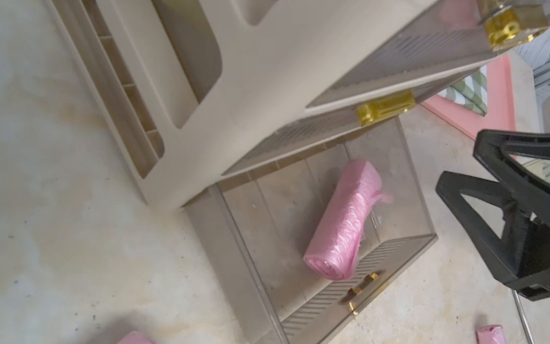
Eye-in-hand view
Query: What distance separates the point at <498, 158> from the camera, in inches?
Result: ~6.7 inches
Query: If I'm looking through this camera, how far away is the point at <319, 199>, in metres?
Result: ~0.329 metres
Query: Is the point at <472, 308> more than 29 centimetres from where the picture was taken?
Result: yes
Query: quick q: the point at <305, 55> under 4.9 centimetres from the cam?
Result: no
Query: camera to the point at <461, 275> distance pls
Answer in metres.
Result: ~0.419 metres
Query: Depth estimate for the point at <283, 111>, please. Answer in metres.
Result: ~0.129 metres
